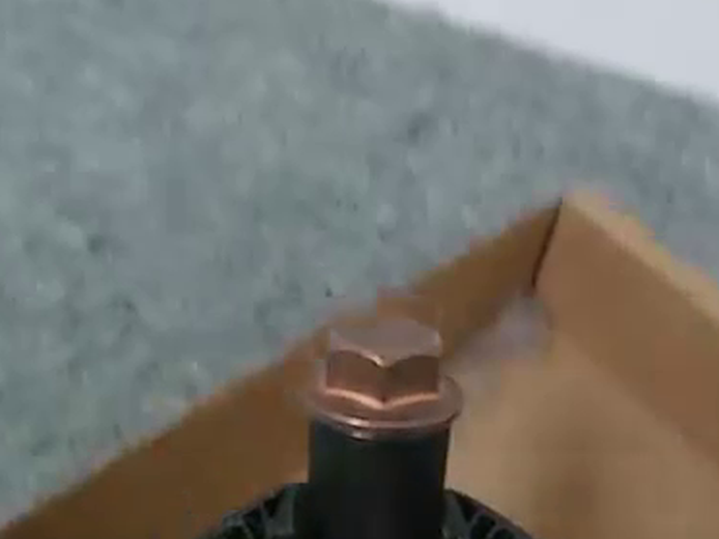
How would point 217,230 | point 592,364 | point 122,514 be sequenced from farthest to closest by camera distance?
point 217,230 → point 592,364 → point 122,514

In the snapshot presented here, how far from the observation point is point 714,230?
260 mm

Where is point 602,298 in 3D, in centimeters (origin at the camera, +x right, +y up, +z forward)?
(5.8, -0.7, 20.6)

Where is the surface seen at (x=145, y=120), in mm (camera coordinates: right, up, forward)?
(-67, 47, 287)

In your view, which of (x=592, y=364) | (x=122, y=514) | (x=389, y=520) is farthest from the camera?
(x=592, y=364)

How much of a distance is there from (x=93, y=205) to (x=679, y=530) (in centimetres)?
18.4

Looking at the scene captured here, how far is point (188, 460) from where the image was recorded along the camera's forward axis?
18.3 centimetres

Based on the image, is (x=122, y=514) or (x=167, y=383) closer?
(x=122, y=514)

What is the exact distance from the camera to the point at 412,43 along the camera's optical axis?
12.33 inches

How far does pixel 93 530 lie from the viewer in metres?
0.175

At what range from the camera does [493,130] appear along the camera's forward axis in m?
0.286

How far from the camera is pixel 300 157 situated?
277 mm

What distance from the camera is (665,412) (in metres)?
0.206

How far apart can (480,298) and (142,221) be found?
105mm

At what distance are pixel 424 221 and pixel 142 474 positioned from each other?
12.0cm

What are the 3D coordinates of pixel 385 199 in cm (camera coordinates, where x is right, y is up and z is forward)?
(0.8, 2.1, 26.7)

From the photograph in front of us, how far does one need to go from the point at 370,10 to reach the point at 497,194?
3.80 inches

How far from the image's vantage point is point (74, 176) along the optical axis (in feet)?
0.887

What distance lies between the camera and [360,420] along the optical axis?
0.106 metres

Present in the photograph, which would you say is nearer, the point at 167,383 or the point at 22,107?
the point at 167,383

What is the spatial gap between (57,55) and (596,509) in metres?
0.229

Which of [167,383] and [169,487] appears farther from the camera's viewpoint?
[167,383]

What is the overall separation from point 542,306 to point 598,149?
79 millimetres
